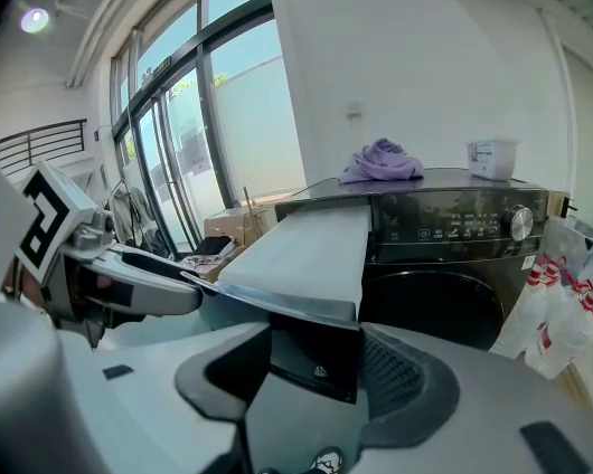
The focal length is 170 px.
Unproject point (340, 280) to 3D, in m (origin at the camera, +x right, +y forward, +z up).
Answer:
(0.036, 0.131, -0.035)

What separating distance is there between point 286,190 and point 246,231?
0.508 m

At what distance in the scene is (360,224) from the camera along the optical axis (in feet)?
0.857

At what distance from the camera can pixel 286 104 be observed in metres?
1.145

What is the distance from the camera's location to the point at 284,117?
119.6 centimetres

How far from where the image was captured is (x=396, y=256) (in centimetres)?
27.2

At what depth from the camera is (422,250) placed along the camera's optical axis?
0.246 metres

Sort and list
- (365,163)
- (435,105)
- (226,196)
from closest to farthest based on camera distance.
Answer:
(365,163)
(435,105)
(226,196)

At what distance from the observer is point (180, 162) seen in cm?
176.7

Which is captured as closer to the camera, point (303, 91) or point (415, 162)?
point (415, 162)

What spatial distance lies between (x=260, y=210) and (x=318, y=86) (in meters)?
0.941

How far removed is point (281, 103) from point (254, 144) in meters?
0.415

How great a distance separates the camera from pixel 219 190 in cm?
167.3

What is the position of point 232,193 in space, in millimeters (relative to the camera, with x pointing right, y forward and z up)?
(-659, 1666, 437)

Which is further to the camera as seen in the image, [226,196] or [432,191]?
[226,196]

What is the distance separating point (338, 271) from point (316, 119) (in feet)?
3.594

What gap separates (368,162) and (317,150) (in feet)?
2.327

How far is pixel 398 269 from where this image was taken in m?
0.265

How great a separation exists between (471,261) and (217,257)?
1.214 meters

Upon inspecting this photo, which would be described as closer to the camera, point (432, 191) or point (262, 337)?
point (262, 337)

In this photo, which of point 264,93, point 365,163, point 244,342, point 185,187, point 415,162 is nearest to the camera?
point 244,342

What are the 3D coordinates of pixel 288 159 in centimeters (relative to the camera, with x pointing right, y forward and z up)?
(-7.8, 132.3, 63.8)

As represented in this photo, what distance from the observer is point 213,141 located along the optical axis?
1476 mm
